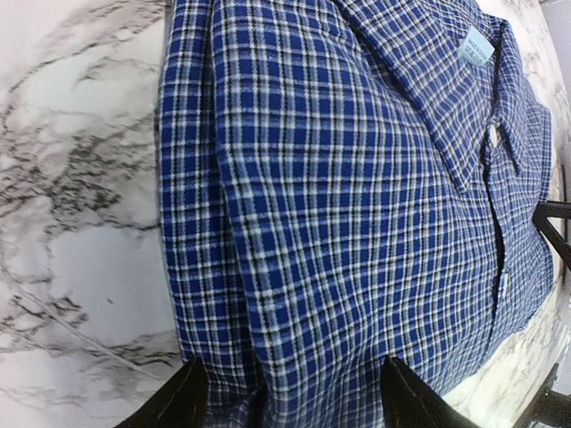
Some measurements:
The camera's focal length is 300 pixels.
the plaid cloth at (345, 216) in-plane end effector correction: right: 20 millimeters, up: 41 millimeters
the plaid cloth approach depth from the fingertips: 41 millimeters
